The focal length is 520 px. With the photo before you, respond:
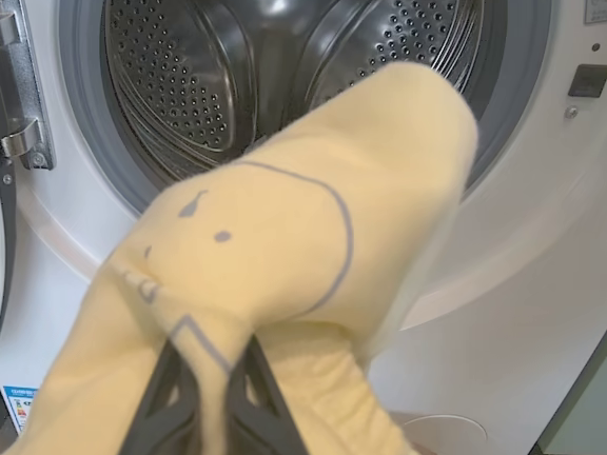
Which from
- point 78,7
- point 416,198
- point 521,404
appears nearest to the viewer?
point 416,198

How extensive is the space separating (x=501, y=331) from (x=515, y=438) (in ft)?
0.57

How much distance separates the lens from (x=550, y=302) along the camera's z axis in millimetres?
476

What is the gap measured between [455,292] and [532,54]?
0.20 m

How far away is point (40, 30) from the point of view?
0.34 m

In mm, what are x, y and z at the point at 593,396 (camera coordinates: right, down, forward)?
(287, 170, 549)

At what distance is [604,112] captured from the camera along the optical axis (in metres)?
0.40

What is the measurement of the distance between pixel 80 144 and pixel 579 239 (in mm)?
398

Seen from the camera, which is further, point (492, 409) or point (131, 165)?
point (492, 409)

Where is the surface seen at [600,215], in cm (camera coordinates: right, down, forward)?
(22.2, -0.8, 43.0)

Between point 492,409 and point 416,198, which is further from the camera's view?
point 492,409

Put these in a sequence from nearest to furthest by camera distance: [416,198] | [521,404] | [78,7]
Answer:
[416,198]
[78,7]
[521,404]

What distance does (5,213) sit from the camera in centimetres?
34.4

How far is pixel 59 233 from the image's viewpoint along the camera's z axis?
42.7 centimetres

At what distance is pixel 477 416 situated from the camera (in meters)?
0.56

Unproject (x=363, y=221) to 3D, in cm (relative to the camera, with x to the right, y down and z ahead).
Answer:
(1.1, -0.1, 9.9)

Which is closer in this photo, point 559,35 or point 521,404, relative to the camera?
point 559,35

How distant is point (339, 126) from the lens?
0.11 metres

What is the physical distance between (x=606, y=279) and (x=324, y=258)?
447mm

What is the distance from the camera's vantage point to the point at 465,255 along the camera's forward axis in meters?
0.46

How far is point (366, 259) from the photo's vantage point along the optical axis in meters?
0.10

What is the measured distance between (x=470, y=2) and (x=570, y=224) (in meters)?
0.18
